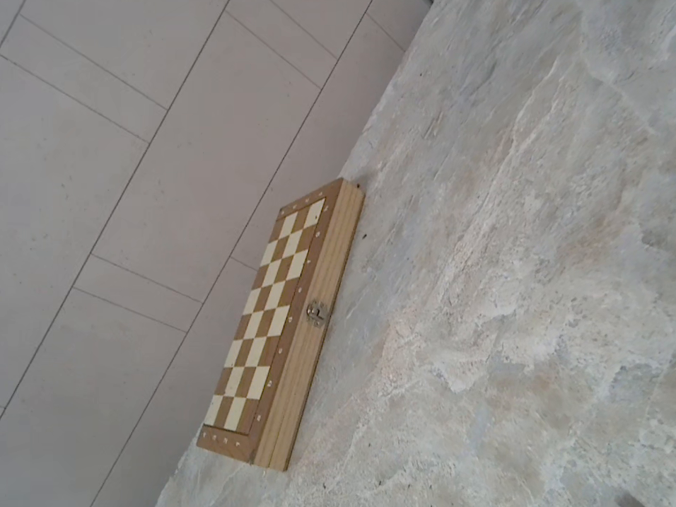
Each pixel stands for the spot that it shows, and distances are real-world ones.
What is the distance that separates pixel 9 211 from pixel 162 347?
7.53 inches

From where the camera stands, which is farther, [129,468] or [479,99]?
[129,468]

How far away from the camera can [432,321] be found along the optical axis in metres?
0.306

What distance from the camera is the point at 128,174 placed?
1.751ft

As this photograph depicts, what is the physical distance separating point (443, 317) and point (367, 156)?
0.238m

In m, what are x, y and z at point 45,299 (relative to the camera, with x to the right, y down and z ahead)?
(-0.289, 0.045, 0.537)

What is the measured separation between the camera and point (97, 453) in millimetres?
593

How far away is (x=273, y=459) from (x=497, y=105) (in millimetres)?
303

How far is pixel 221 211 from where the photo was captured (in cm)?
57.1

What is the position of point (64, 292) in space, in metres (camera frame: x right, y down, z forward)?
(-0.273, 0.039, 0.541)

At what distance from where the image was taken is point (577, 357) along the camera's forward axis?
0.209m

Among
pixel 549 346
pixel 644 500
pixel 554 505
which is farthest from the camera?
pixel 549 346

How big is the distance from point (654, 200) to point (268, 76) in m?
0.439

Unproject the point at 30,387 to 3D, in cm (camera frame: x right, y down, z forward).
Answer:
(-31.4, 13.3, 55.3)

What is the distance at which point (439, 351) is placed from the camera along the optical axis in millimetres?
290

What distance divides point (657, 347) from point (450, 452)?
11.9 cm

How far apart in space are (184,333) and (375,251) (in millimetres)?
293

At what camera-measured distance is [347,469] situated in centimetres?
31.5

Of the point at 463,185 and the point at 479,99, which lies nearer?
the point at 463,185

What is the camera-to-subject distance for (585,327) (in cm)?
21.2

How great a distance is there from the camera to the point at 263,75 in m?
0.551

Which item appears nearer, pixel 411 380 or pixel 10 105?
pixel 411 380

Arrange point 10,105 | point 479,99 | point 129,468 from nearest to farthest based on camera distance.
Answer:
1. point 479,99
2. point 10,105
3. point 129,468
